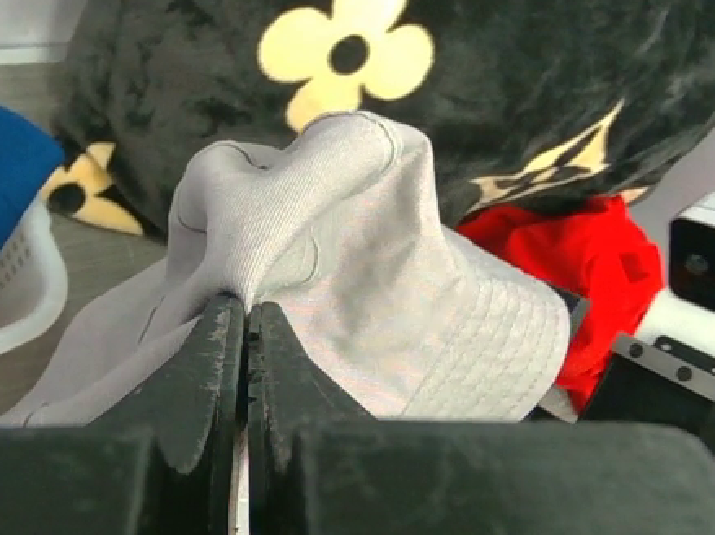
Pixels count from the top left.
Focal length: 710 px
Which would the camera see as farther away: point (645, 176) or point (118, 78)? point (645, 176)
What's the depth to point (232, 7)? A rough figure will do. 16 inches
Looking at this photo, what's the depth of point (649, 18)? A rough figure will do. 21 inches
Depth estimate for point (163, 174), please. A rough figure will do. 19 inches
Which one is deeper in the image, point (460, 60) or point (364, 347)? point (460, 60)
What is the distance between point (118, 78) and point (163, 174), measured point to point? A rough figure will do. 3 inches
